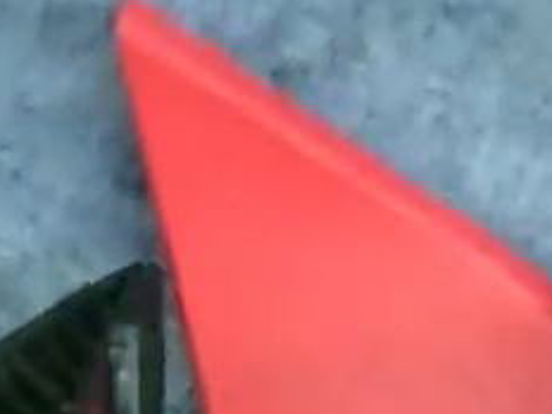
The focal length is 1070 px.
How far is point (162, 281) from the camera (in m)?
0.119
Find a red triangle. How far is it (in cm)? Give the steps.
Location: (391, 367)
Edges: (188, 341), (522, 263)
Apparent span = √((522 − 188)² + (341 − 263)²) = 343 px
Real span ≈ 3.6 cm
Distance from the camera = focal length × real span / apparent span = 1070 × 3.6 / 343 = 11.2 cm
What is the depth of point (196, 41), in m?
0.109
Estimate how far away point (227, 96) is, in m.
0.106
